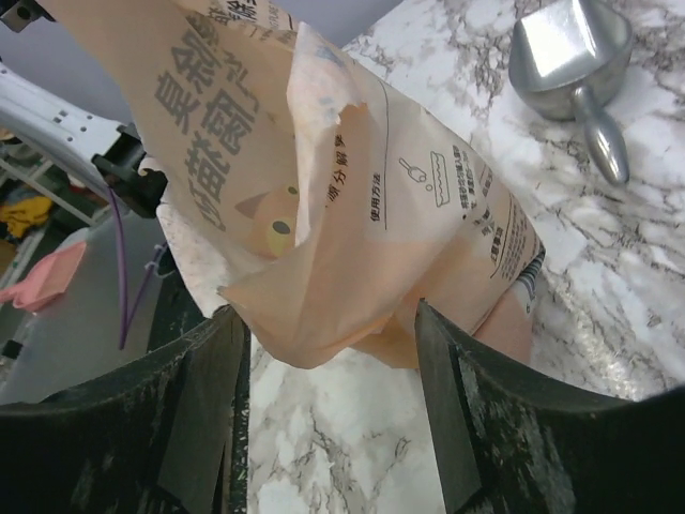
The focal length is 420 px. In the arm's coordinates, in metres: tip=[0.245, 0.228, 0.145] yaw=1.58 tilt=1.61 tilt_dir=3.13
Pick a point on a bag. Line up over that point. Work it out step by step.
Bag: at (346, 209)
Where the gripper would land: (460, 433)
Gap right in the image ≈ 0.023 m, after correcting for the viewing angle (in raw pixels, the point is left of the landing spot)
Gap up in the image ≈ 0.017 m
Image right, in the arm's axes = (cos(yaw), sin(yaw)) = (cos(1.58), sin(1.58)) = (-0.009, 1.000)
Image up, in the arm's axes = (-sin(yaw), cos(yaw)) = (-1.000, -0.009)
Move = gap right × image right + gap up × image up = 0.023 × (-0.009, 1.000) + 0.017 × (-1.000, -0.009) = (-0.017, 0.023) m
Target = tip + move = (0.245, 0.228) + (-0.017, 0.023) = (0.228, 0.251) m
Distance to move = √((-0.017)² + 0.023²) = 0.029 m
Lined up already (within 0.02 m)? 0.029 ≥ 0.02, so no
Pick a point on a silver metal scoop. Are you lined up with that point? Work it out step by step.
Silver metal scoop: at (572, 48)
Where the gripper would land: (460, 433)
Gap right in the image ≈ 0.160 m
Gap up in the image ≈ 0.275 m
Image right, in the arm's axes = (cos(yaw), sin(yaw)) = (cos(1.58), sin(1.58)) = (-0.009, 1.000)
Image up, in the arm's axes = (-sin(yaw), cos(yaw)) = (-1.000, -0.009)
Move = gap right × image right + gap up × image up = 0.160 × (-0.009, 1.000) + 0.275 × (-1.000, -0.009) = (-0.276, 0.158) m
Target = tip + move = (0.245, 0.228) + (-0.276, 0.158) = (-0.031, 0.386) m
Distance to move = √((-0.276)² + 0.158²) = 0.318 m
Lined up (within 0.02 m)? 0.318 ≥ 0.02, so no
